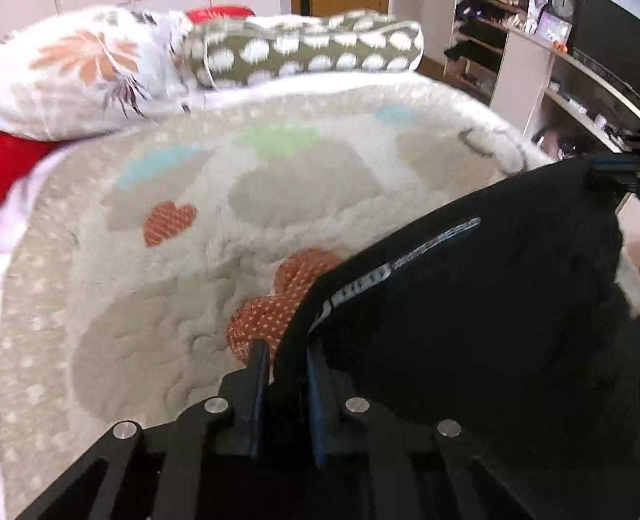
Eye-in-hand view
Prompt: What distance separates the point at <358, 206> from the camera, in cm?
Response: 24 centimetres

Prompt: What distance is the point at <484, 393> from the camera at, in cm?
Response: 15 centimetres

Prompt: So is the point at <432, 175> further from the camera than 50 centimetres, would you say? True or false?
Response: false

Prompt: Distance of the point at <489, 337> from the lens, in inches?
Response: 7 inches

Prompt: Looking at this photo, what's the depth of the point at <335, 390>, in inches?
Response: 3 inches

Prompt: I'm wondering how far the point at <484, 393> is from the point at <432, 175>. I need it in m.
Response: 0.20 metres

